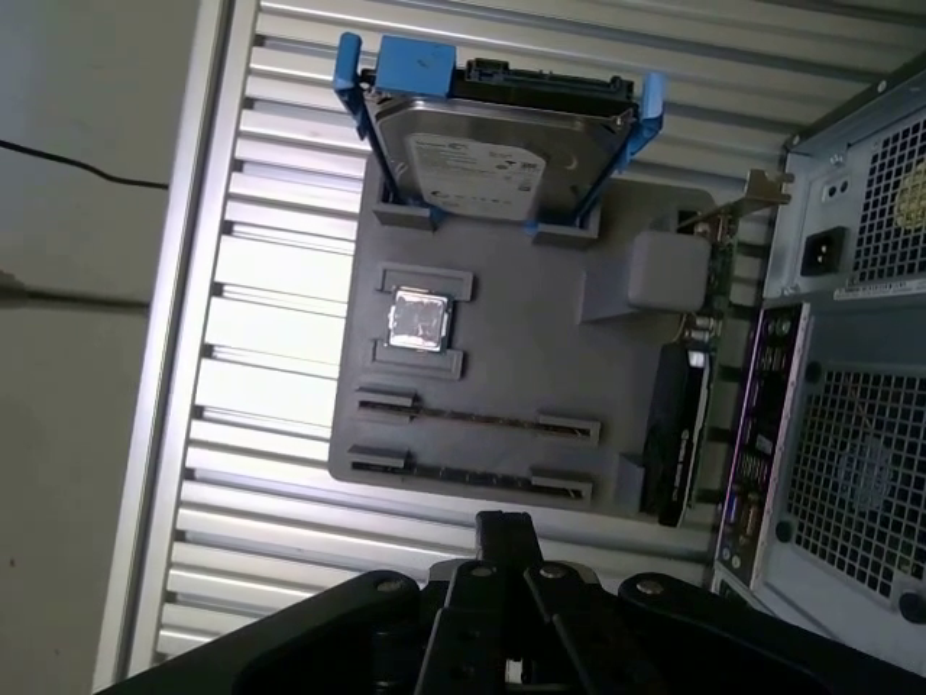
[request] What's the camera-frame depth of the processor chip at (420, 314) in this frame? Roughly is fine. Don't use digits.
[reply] Thirty-four centimetres
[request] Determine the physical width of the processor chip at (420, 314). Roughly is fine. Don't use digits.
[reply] Four centimetres
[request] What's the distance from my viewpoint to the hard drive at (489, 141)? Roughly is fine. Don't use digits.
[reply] Twenty-three centimetres
